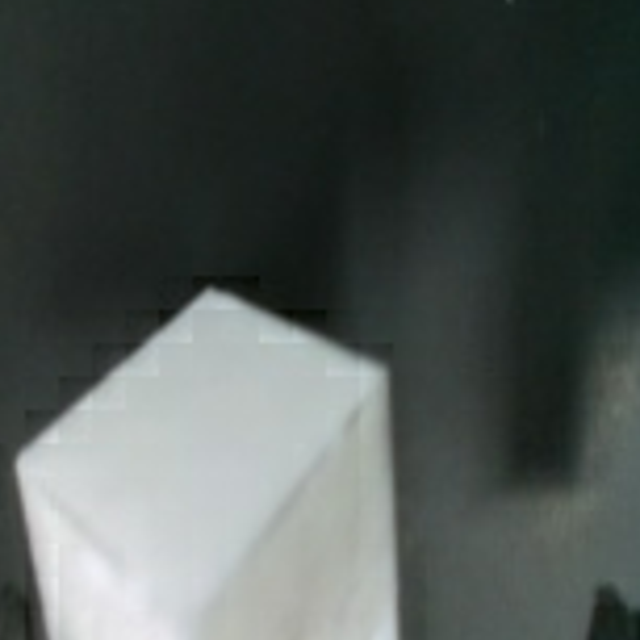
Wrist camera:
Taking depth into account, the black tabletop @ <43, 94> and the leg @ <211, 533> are 4.5 cm apart.
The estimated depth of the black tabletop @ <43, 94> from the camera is 8.7 cm.
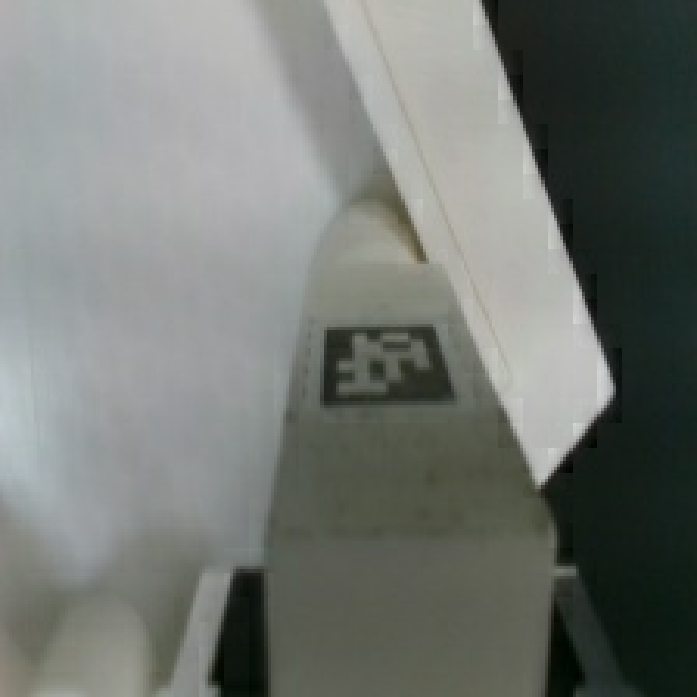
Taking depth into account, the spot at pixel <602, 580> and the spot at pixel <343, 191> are 12.3 cm apart.
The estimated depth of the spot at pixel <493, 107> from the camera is 11.5 cm.
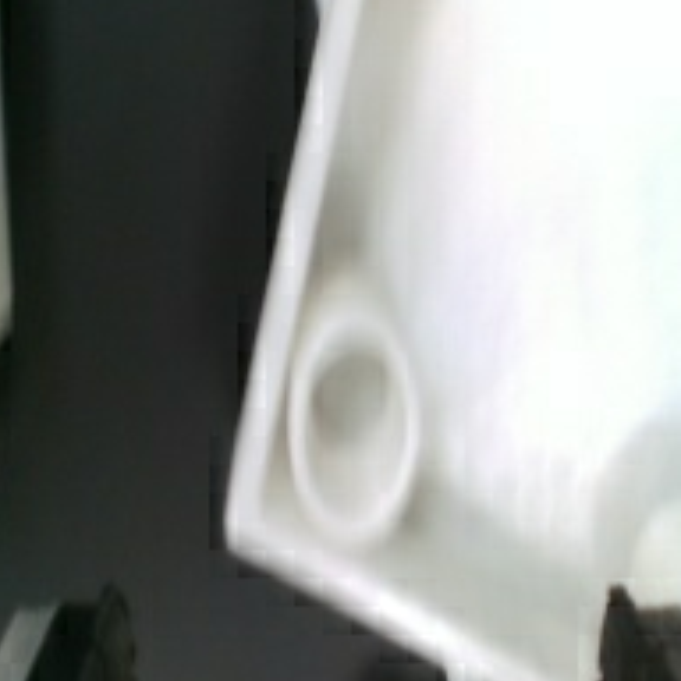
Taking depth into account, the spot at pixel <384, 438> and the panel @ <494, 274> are 4.3 cm apart.
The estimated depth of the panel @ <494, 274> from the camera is 16.9 cm.
